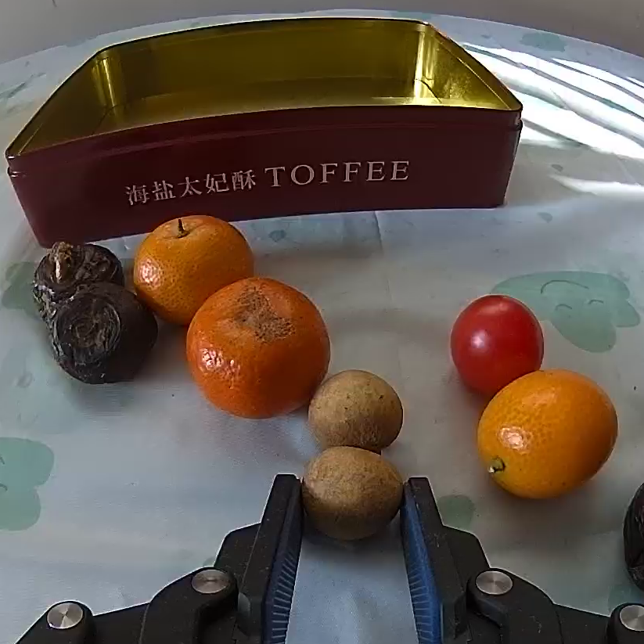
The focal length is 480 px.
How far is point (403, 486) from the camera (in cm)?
11.8
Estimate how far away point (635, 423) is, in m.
0.147
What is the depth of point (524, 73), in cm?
36.1
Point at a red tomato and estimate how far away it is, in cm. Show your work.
Position in the image: (496, 334)
Opposite edges: (454, 365), (535, 317)
Size in pixels = sqrt((535 - 454)^2 + (365 - 317)^2) = 94 px
Real size: about 2.9 cm
Depth = focal length * real size / size in pixels = 480 * 2.9 / 94 = 14.8 cm
